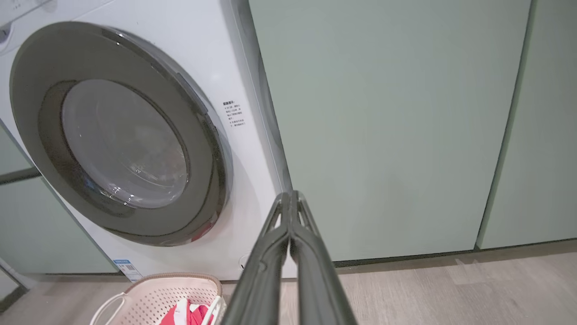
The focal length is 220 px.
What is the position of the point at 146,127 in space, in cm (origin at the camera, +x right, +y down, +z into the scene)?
(-30.9, -8.0, 47.2)

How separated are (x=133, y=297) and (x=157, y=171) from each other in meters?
0.35

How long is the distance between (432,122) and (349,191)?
20.7cm

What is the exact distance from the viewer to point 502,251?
0.60 meters

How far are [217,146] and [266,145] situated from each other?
97mm

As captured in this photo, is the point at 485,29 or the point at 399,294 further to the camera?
the point at 399,294

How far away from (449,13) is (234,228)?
1.960 feet

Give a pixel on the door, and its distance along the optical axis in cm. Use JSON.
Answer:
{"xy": [121, 140], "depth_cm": 50.0}

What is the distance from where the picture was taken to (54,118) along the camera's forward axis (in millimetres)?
453

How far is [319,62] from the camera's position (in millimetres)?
365

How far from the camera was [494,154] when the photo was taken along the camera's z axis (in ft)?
1.37

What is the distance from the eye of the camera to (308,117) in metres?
0.41

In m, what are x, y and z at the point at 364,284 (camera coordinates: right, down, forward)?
(0.212, 0.335, 0.610)

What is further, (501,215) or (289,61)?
(501,215)

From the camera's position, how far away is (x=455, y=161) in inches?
17.01

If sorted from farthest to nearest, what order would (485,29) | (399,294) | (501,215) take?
(399,294) → (501,215) → (485,29)

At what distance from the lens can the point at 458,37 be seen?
331mm

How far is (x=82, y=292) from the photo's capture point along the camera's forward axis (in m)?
0.81
